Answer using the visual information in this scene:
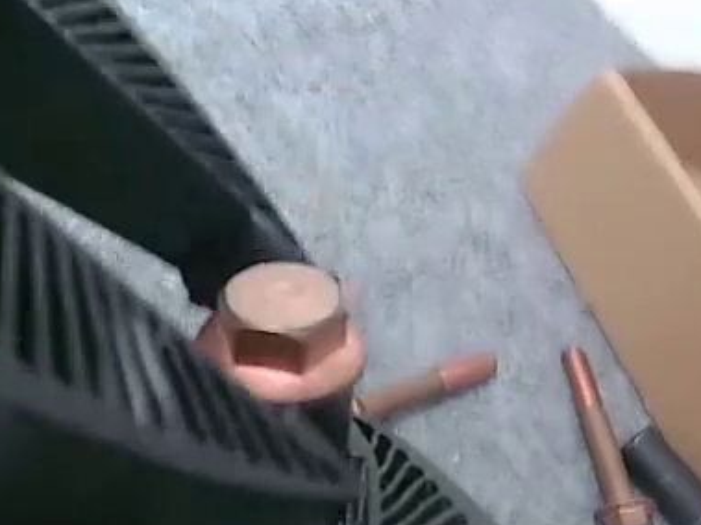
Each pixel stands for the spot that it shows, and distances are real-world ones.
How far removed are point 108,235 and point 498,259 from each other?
15.9cm

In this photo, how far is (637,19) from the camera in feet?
1.678

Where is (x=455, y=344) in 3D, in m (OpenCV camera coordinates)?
(0.040, 0.031, 0.315)

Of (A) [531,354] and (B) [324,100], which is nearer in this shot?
(A) [531,354]

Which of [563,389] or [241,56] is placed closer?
[563,389]

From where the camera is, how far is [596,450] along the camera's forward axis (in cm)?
30.0

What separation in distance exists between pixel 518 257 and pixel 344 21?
15.1 cm

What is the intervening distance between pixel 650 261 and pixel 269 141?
0.159 m

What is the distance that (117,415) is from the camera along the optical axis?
75 millimetres

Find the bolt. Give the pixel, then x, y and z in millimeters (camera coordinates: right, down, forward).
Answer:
(282, 333), at (-8, 8, 92)

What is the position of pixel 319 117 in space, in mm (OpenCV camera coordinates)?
(-14, -63, 366)

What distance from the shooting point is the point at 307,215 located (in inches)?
12.91

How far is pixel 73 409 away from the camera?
0.230ft

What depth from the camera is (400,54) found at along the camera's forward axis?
1.362ft

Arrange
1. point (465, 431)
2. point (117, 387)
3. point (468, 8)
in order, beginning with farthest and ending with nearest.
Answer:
point (468, 8), point (465, 431), point (117, 387)

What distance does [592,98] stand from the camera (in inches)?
13.56

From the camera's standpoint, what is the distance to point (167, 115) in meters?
0.102

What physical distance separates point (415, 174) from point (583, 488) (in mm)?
148
